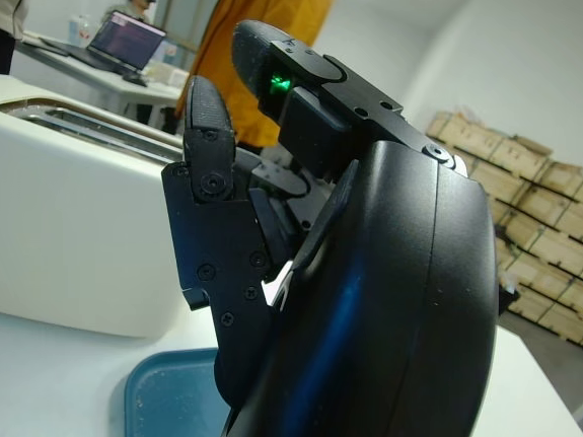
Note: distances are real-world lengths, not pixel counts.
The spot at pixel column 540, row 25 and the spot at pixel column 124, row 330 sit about 389 centimetres from each other.
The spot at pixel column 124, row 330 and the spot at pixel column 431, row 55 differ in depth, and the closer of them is the spot at pixel column 124, row 330.
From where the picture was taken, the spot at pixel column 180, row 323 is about 29 centimetres away.
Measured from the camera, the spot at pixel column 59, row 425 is 19 centimetres away.
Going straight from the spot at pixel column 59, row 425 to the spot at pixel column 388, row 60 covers 379 centimetres.
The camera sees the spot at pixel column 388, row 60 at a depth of 328 centimetres.
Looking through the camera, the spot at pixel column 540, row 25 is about 272 centimetres away.
